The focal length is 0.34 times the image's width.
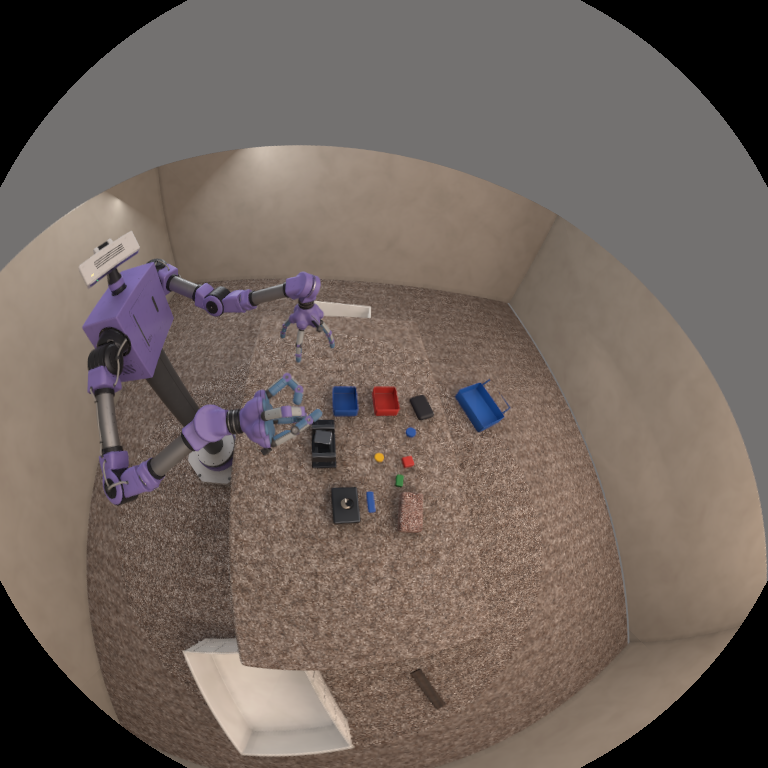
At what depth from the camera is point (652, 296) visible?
4.778 feet

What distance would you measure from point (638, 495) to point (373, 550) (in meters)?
2.774

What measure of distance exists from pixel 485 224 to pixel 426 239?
80.8 centimetres

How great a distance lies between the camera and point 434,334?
9.405ft

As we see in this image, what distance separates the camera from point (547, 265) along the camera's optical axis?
9.464 ft

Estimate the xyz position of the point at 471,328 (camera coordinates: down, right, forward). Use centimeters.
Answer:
(-70.0, 110.4, 310.3)

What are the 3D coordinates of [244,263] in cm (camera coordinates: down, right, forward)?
(-151.4, -175.3, 270.0)

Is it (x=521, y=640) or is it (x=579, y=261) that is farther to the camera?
(x=579, y=261)

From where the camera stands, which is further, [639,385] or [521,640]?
[639,385]

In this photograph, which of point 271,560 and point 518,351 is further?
point 518,351

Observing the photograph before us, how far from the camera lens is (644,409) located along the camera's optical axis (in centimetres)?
163.8

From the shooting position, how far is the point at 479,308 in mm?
3458

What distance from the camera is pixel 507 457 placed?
208.5cm

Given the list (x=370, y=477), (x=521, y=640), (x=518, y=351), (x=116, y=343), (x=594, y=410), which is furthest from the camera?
(x=518, y=351)

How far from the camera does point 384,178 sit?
2.160 metres

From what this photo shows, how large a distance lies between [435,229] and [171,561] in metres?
4.080

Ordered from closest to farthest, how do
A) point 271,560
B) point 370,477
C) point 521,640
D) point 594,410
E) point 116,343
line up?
point 116,343 < point 271,560 < point 370,477 < point 521,640 < point 594,410

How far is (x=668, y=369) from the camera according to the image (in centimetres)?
136.3

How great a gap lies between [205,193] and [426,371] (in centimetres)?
302.1

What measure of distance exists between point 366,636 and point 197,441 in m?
0.866

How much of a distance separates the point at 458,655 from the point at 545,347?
3589mm

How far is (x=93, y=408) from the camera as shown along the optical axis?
3.936ft

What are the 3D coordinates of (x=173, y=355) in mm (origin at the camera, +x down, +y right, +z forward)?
(-286, -2112, 2000)
